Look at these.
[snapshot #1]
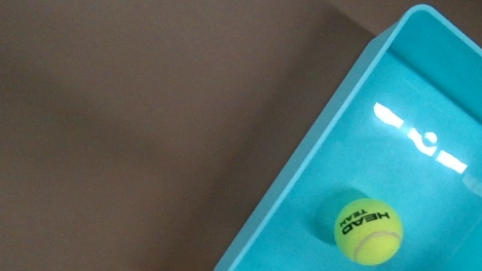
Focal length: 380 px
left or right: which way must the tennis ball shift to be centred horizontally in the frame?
left
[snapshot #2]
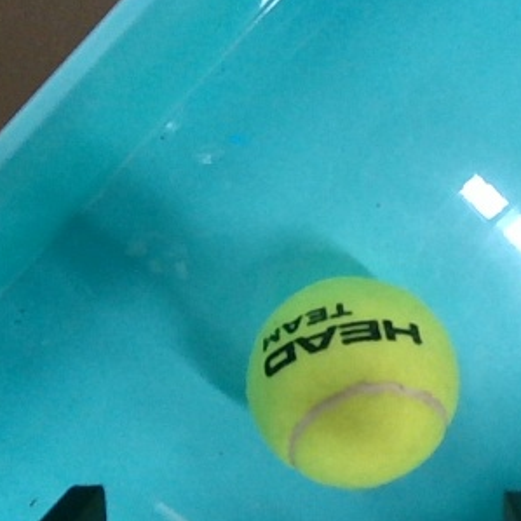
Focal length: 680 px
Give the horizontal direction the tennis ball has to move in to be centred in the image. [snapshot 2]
left
